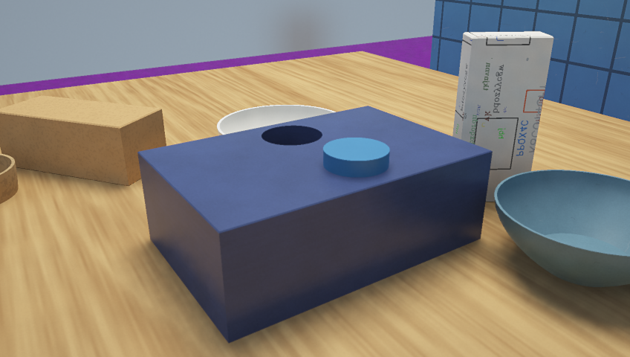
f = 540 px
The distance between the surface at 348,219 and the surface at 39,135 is 25.5 cm.
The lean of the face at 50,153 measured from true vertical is 0°.
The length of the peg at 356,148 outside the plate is 0.8 cm.
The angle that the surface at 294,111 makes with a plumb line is 12°.
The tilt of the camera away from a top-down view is 66°.
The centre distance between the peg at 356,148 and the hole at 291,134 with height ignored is 5.5 cm.
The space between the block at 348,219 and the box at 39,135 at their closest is 7.8 cm.
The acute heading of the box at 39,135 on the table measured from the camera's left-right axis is 20°.
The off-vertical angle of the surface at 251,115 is 14°.
